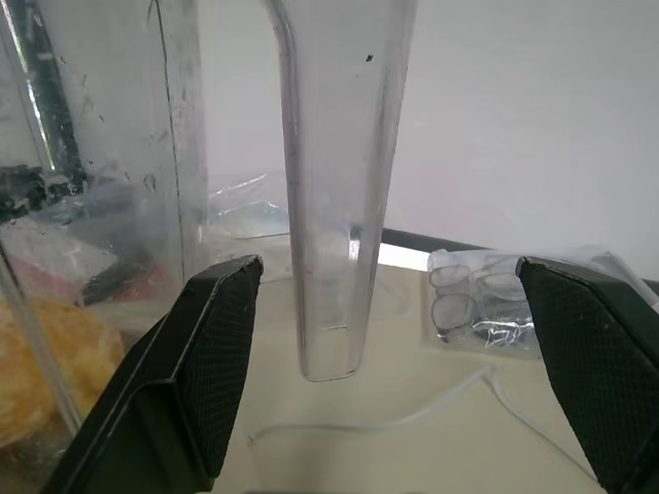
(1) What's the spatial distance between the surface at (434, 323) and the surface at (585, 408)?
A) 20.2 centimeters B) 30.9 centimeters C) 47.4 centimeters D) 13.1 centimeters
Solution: B) 30.9 centimeters
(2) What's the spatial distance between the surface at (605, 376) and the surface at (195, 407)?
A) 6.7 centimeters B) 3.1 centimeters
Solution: A) 6.7 centimeters
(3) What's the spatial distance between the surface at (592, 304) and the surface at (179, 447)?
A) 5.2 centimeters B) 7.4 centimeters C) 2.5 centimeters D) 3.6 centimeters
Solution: B) 7.4 centimeters
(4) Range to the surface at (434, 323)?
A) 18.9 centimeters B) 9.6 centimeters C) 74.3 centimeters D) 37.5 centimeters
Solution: D) 37.5 centimeters
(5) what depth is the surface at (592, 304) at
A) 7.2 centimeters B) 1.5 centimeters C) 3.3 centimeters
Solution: A) 7.2 centimeters
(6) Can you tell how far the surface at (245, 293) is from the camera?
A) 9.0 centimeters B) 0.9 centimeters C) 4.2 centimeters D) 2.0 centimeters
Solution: A) 9.0 centimeters
